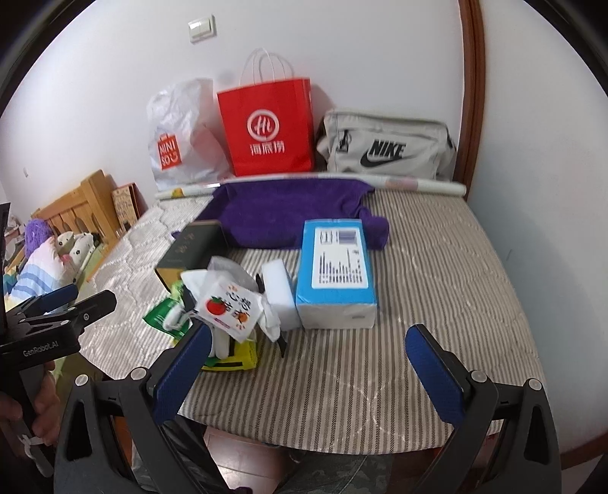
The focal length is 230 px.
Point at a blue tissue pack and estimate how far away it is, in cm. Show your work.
Pixel: (336, 266)
Edge pixels: (297, 274), (372, 274)
Size in pixels = 372 − 297 = 75 px
Actual size ≈ 9.0 cm
Depth = focal length × actual size ÷ size in pixels = 230 × 9.0 ÷ 75 = 27.6 cm
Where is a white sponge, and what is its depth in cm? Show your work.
Pixel: (279, 289)
Edge pixels: (271, 261), (288, 330)
Size in pixels = √((288 − 271)² + (330 − 261)²) = 71 px
Actual size ≈ 9.1 cm
Depth = focal length × actual size ÷ size in pixels = 230 × 9.1 ÷ 71 = 29.5 cm
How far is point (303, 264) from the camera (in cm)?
29.2
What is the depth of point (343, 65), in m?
0.49
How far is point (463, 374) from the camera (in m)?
0.07
